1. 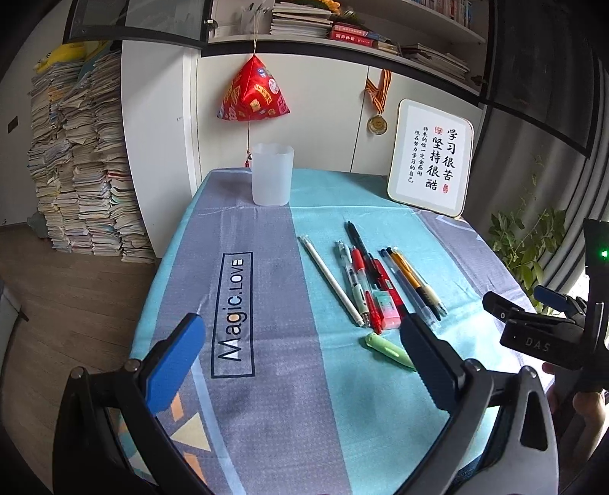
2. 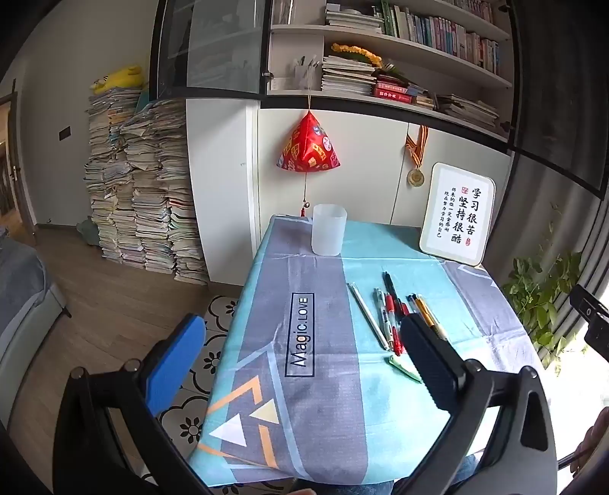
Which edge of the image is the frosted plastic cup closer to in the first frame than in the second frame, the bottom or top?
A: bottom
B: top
B
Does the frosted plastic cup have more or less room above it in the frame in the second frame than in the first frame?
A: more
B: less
A
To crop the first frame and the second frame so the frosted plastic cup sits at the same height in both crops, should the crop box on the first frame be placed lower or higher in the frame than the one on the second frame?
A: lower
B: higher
B
